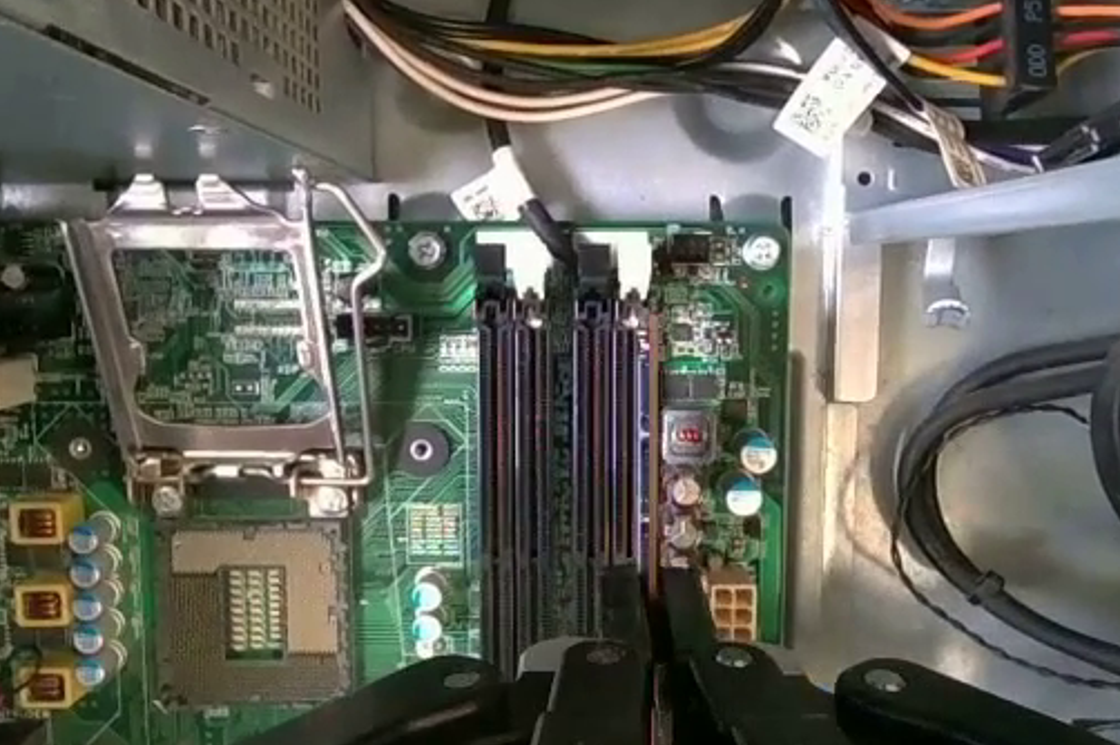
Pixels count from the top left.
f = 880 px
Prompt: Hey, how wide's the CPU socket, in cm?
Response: 4.1 centimeters

